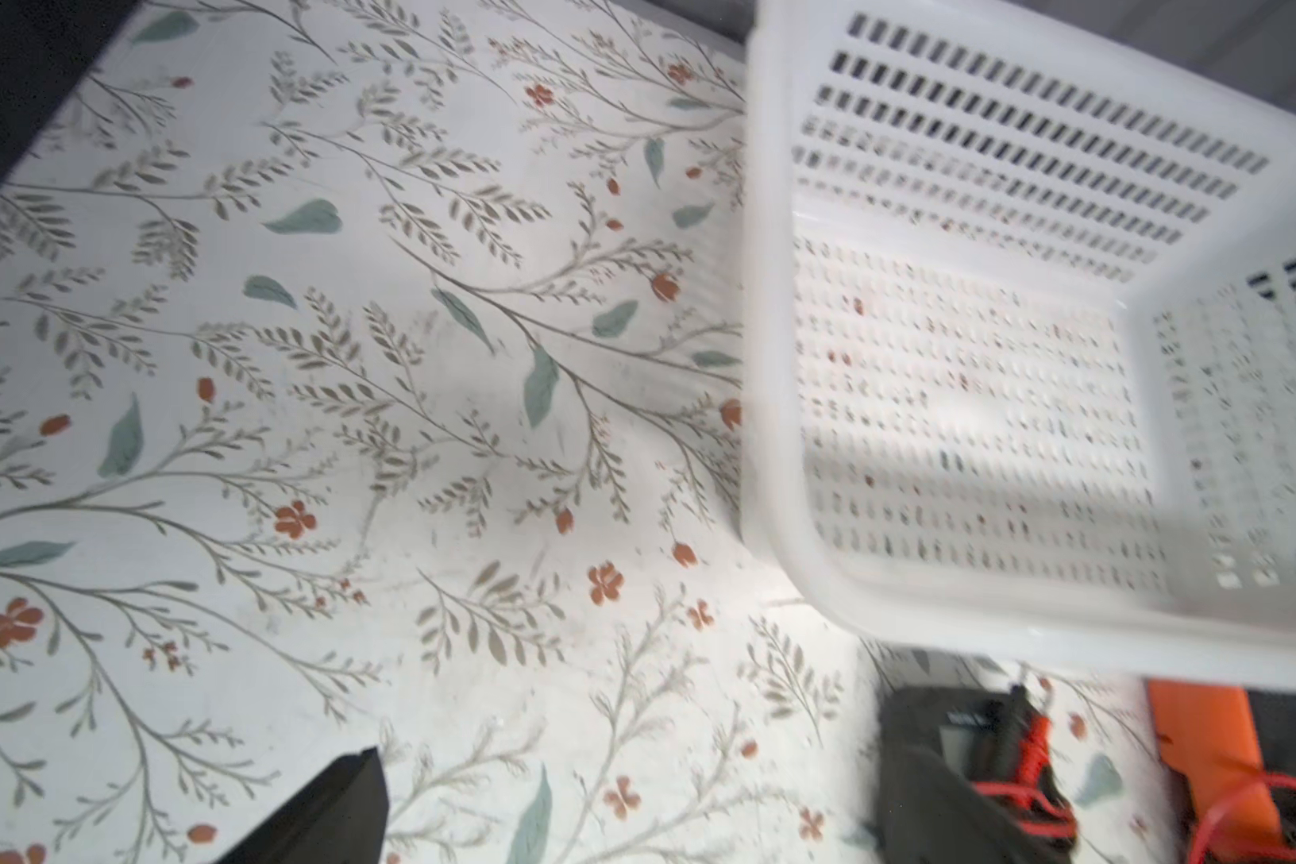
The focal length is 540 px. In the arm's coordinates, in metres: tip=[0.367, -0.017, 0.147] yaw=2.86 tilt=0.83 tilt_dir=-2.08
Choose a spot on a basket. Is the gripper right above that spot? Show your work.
Basket: at (1069, 332)
Going straight down, the gripper lands at: (551, 722)
Gap right in the picture ~ 0.319 m
Gap up in the picture ~ 0.208 m
Picture right, in the arm's axes = (cos(yaw), sin(yaw)) = (cos(2.86), sin(2.86)) = (-0.961, 0.278)
Picture up, in the arm's axes = (-sin(yaw), cos(yaw)) = (-0.278, -0.961)
Move = gap right * picture right + gap up * picture up = 0.319 * (-0.961, 0.278) + 0.208 * (-0.278, -0.961) = (-0.364, -0.111) m
New position = tip + move = (0.367, -0.017) + (-0.364, -0.111) = (0.003, -0.128) m
Distance to move = sqrt((-0.364)**2 + (-0.111)**2) = 0.381 m
Lined up (within 0.02 m)? 0.381 >= 0.02, so no
